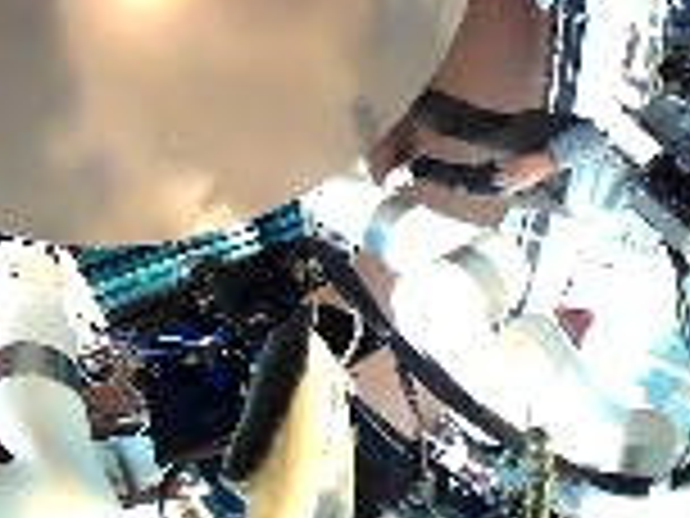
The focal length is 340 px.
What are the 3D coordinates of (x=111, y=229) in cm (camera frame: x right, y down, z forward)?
(-22.7, -1.4, 30.2)

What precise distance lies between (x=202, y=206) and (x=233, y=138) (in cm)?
8.0

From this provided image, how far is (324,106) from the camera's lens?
14.81 inches

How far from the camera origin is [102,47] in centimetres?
21.1

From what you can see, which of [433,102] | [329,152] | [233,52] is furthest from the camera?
[433,102]

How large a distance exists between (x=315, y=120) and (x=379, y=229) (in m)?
0.162

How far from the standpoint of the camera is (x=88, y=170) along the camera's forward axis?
0.261 meters

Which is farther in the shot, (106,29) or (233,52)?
(233,52)

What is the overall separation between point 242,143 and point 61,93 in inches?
7.21

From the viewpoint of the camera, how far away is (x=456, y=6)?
1.363ft

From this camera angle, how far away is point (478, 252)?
1.103ft

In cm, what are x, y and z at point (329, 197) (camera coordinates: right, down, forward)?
(-2.4, -8.8, 50.3)

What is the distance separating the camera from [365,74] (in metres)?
0.386

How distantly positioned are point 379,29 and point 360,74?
65 mm

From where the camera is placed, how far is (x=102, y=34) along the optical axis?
8.05 inches

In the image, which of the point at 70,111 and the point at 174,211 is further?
the point at 174,211

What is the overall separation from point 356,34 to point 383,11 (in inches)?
2.13

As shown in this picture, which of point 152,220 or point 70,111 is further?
point 152,220

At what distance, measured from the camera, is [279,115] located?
0.348m

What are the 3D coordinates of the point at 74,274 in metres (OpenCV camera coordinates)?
(-0.309, 0.042, 0.348)

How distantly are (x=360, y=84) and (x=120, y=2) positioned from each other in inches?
11.34

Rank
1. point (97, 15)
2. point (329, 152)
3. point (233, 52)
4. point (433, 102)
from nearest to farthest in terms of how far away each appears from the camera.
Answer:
point (97, 15), point (233, 52), point (329, 152), point (433, 102)

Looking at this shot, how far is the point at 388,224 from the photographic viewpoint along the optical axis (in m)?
0.442
